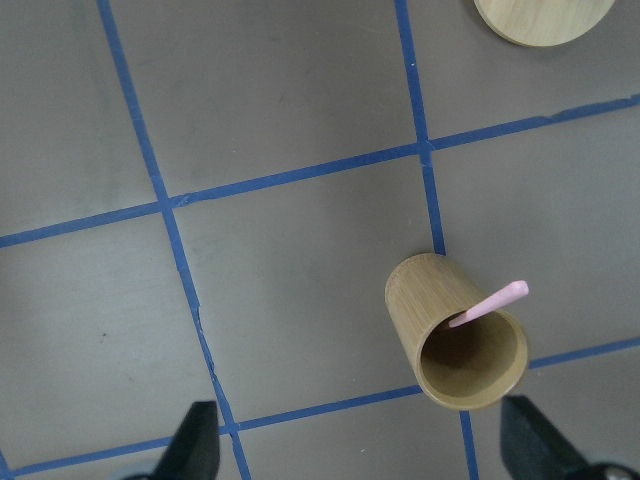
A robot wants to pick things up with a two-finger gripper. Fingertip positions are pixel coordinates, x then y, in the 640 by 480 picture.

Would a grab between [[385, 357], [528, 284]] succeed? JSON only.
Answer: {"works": false, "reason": "slips"}

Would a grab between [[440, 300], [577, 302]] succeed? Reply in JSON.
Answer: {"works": false, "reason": "off_balance"}

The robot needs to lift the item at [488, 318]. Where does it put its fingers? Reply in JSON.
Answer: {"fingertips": [[407, 369], [514, 311]]}

